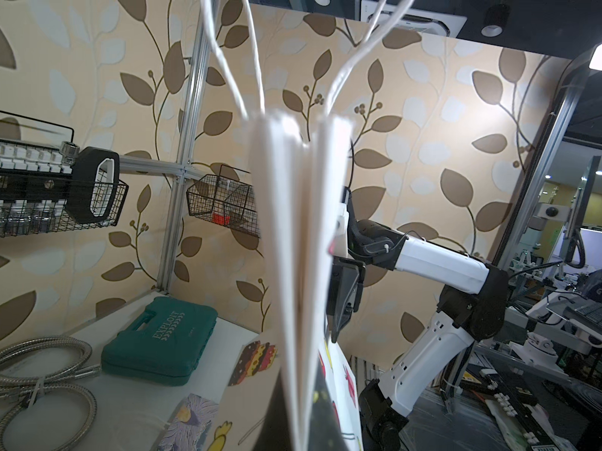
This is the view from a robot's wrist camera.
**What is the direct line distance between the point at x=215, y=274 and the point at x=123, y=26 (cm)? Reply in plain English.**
Straight-line distance, the point at x=215, y=274 to the point at x=123, y=26: 69.2 cm.

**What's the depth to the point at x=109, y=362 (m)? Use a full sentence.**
Measured from the camera, the point at x=109, y=362 is 0.538 m away.

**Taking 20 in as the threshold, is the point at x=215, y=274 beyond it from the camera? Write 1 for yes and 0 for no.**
1

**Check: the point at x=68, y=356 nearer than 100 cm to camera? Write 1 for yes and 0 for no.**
1

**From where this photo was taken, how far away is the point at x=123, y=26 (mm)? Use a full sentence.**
Measured from the camera, the point at x=123, y=26 is 576 mm away.

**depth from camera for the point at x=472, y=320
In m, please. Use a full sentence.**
The range from the camera to the point at x=472, y=320 is 0.445 m.

